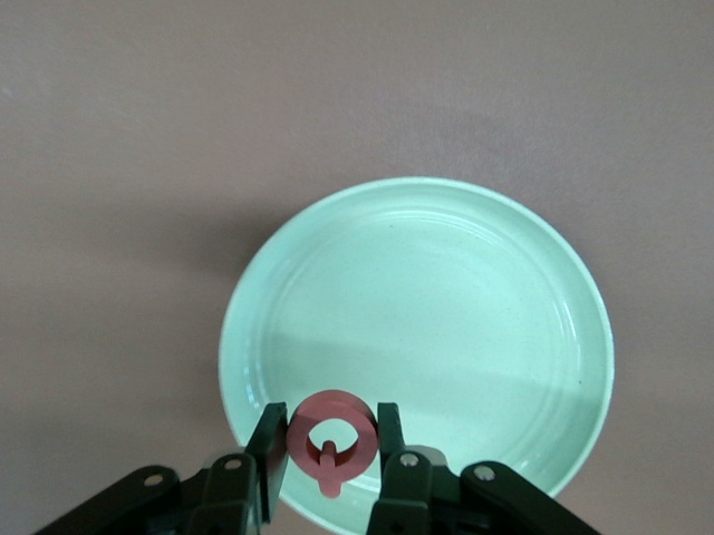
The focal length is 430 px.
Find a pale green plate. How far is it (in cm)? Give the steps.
Pixel: (425, 294)
Opposite edges: (235, 290), (613, 356)
Span in the image = √((613 - 235)² + (356 - 290)²) = 384 px
Physical span ≈ 18.7 cm
Distance from the camera = focal length × physical span / span in the image = 430 × 18.7 / 384 = 20.9 cm
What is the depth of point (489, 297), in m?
0.229
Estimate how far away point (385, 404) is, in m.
0.153
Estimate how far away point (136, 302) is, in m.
0.241
